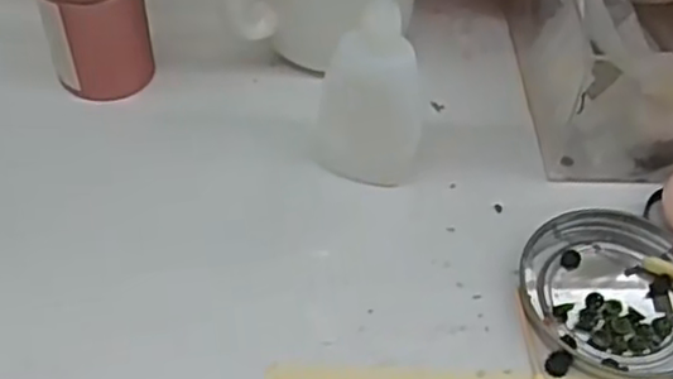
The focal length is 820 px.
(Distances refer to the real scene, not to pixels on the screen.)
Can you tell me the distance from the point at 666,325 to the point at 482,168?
10.5cm

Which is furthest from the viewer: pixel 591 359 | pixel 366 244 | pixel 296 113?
pixel 296 113

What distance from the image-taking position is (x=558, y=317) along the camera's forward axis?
12.58 inches

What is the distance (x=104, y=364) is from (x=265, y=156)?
0.388ft

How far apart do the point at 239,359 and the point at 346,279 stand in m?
0.06

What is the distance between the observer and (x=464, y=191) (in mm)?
363

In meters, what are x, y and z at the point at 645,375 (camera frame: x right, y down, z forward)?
(0.117, 0.070, 0.303)

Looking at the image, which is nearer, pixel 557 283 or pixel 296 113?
pixel 557 283

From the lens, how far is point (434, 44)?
426 mm

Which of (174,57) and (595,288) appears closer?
(595,288)

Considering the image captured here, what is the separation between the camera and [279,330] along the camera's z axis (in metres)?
0.31

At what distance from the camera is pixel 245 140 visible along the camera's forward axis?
14.84 inches

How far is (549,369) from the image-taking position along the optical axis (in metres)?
0.30

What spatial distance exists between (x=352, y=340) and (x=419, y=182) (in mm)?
87

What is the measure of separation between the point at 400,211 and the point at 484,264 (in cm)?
4.4

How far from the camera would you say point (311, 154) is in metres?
0.37

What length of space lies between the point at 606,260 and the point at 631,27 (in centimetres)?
10.3

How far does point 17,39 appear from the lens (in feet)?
1.38

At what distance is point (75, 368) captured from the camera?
298mm

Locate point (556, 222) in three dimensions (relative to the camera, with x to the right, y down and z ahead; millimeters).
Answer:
(94, 14, 348)

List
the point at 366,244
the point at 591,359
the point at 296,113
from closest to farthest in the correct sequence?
1. the point at 591,359
2. the point at 366,244
3. the point at 296,113

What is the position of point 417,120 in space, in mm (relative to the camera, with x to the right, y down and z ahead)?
(34, -28, 342)

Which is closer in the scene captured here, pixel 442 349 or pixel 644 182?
pixel 442 349
